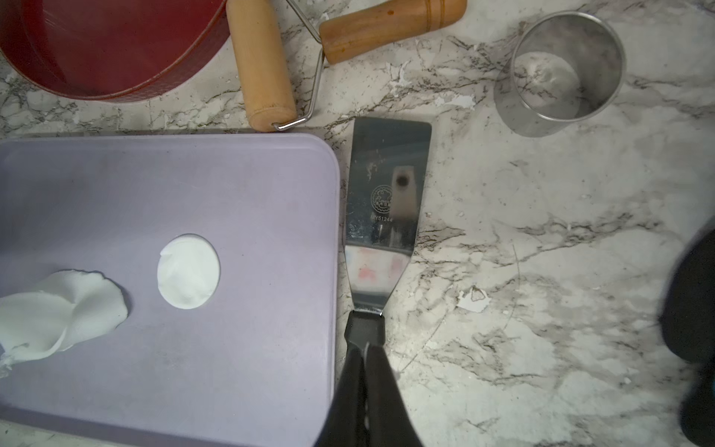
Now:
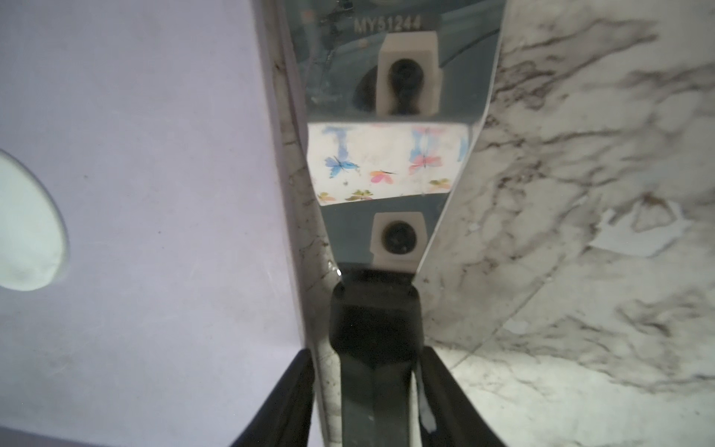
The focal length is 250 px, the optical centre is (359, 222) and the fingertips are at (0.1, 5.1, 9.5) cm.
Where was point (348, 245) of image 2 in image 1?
[359, 295]
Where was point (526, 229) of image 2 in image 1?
[432, 297]
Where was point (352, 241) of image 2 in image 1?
[362, 294]
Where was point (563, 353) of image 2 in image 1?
[454, 360]
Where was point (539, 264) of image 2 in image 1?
[439, 313]
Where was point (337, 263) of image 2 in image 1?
[353, 307]
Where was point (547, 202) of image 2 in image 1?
[439, 286]
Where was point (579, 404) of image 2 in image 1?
[465, 393]
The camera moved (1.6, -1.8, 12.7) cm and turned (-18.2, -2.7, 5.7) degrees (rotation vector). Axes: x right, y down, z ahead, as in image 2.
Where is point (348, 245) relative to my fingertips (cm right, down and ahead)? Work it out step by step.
In image 1: (359, 295)
Lens distortion: small, but non-square pixels can throw off triangulation
Depth ≈ 8.1 cm
Right of the camera = (x - centre x) · depth / focal length = (348 - 359) · 8.1 / 250 = -0.4 cm
Down from the camera = (y - centre y) · depth / focal length = (245 - 222) · 8.1 / 250 = 0.7 cm
From the fingertips = (right, down, depth) - fingertips = (-0.4, 0.7, 8.1) - (0.1, 5.1, 9.5) = (-0.5, -4.4, -1.4) cm
Between the fingers? no
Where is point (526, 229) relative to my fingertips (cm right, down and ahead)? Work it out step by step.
In image 1: (432, 297)
Lens distortion: small
Corrected for the turn = (432, 297) rotated by (18.2, 2.7, -5.7) degrees = (445, 208)
Shift in x = 445 - 526 = -81 px
Pixels from centre = 445 - 359 = 86 px
Depth = (focal length · move right - pixels from centre · move ahead) / shift = (250 · 1.6 - 86 · 12.7) / (-81) = (400 - 1092.2) / (-81) = -692.2 / (-81) = 8.5 cm
Right of the camera = (x - centre x) · depth / focal length = (526 - 359) · 8.5 / 250 = 5.7 cm
Down from the camera = (y - centre y) · depth / focal length = (229 - 222) · 8.5 / 250 = 0.2 cm
From the fingertips = (right, down, depth) - fingertips = (5.7, 0.2, 8.5) - (0.1, 5.1, 9.5) = (5.6, -4.9, -1.0) cm
Between the fingers? no
